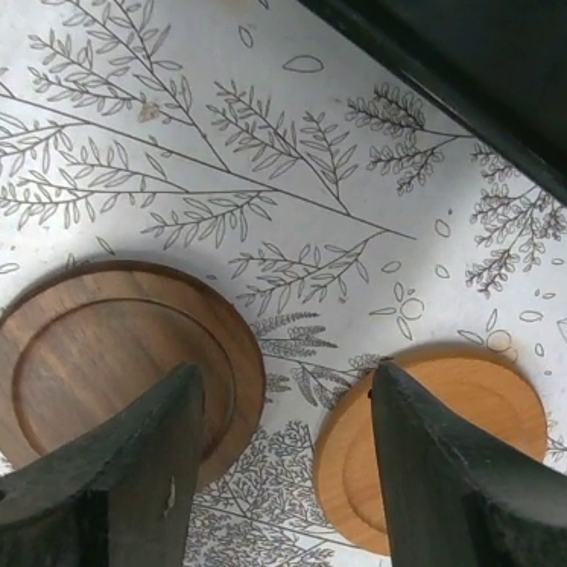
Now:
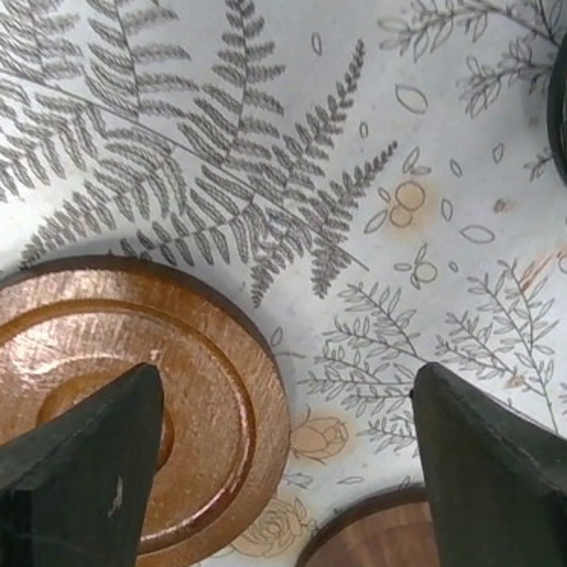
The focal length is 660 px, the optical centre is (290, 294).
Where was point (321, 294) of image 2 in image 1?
out of view
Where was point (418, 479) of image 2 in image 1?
[85, 256]
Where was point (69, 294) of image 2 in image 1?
out of view
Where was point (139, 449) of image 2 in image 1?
on the gripper
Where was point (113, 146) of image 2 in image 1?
out of view
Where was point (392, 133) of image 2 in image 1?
out of view
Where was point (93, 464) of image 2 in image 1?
on the gripper
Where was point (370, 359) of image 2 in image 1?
out of view
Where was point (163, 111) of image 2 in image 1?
out of view
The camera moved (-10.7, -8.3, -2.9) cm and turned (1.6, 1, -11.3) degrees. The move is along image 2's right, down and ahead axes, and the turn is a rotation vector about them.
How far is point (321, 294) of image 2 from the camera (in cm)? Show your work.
In image 1: out of view, so can't triangulate
Depth by eye: about 19.7 cm
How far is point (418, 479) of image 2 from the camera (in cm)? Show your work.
In image 1: (85, 256)
Lens distortion: small
Without the rotation = (85, 256) rotated by (-1.6, -1, 11.3) degrees = (82, 234)
Parallax in x = 82 - 418 = -336 px
Pixels from centre = 82 - 290 = -208 px
Depth = (focal length * move right - pixels from centre * move ahead) / parallax = (660 * (-10.7) - (-208) * (-2.9)) / (-336) = (-7062 - 603.2) / (-336) = -7665.2 / (-336) = 22.8 cm
